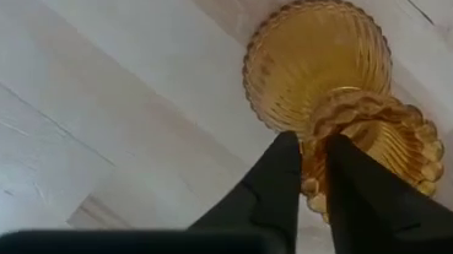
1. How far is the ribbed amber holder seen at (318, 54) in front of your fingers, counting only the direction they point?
6.4 cm.
